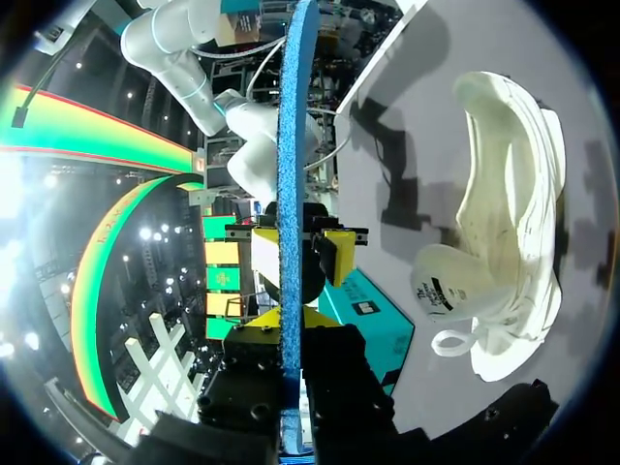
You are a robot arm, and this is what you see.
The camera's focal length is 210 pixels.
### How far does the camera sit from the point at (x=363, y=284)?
0.55 m

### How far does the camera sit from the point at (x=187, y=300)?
5.75 m

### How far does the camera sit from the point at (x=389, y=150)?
0.42 m

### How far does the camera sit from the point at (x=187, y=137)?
5.48 m

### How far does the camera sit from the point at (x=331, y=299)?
0.48 m

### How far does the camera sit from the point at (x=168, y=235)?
5.13 m

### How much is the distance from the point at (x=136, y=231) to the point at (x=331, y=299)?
5.26 m

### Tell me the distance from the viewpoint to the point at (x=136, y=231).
3.76 m

